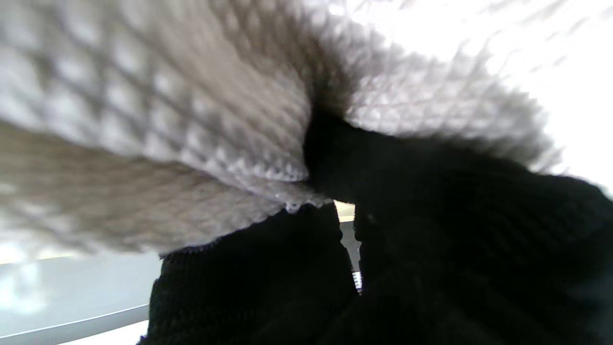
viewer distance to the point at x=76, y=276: 0.43 m.
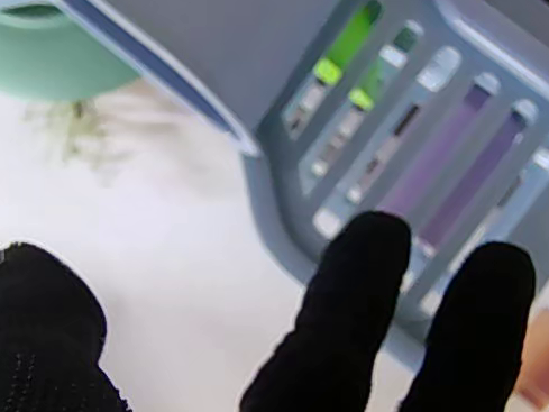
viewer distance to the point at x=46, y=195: 0.93 m.
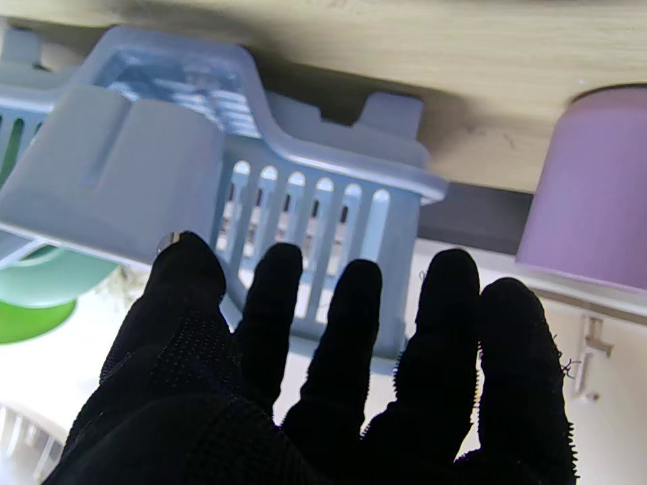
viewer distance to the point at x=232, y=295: 0.25 m.
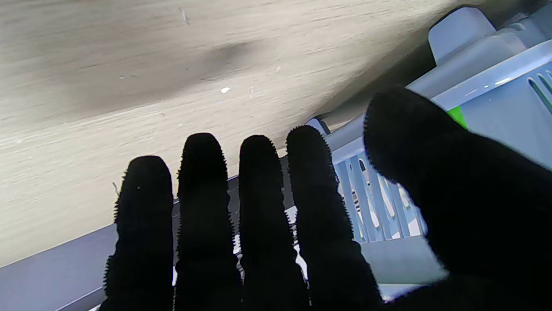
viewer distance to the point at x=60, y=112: 0.13 m.
